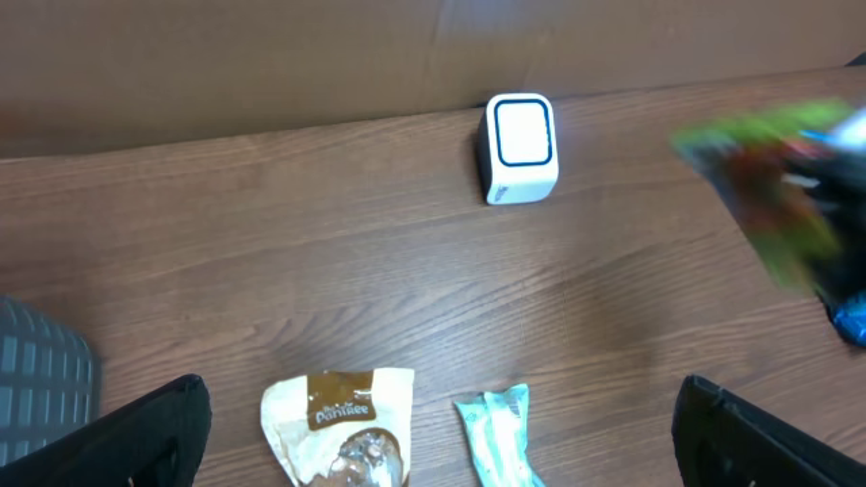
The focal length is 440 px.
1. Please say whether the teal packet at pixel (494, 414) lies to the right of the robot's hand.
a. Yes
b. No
a
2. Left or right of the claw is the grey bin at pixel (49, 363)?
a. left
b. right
a
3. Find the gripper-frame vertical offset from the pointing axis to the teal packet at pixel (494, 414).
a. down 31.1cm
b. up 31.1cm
a
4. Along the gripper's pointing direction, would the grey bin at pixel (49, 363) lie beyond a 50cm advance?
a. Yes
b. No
b
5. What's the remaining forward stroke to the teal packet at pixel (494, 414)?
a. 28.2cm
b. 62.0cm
a
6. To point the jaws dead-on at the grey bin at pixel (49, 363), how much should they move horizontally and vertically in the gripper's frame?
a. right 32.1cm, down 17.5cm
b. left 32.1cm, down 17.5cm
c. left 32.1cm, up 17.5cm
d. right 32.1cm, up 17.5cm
b
